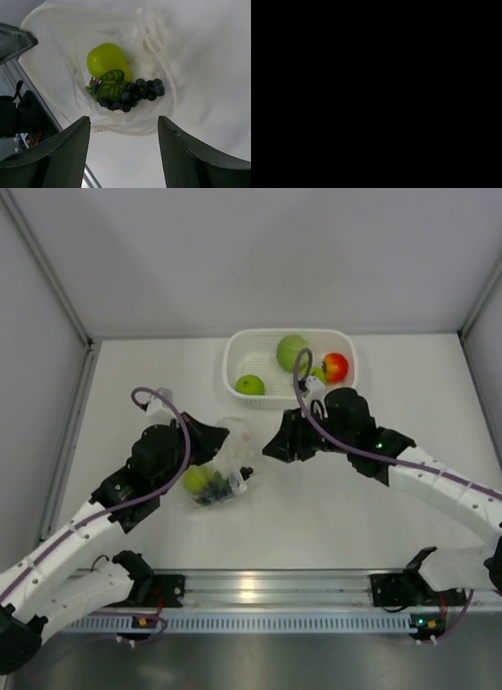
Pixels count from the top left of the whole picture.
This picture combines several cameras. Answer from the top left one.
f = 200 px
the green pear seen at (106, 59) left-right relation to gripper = left
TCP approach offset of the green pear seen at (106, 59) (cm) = 19
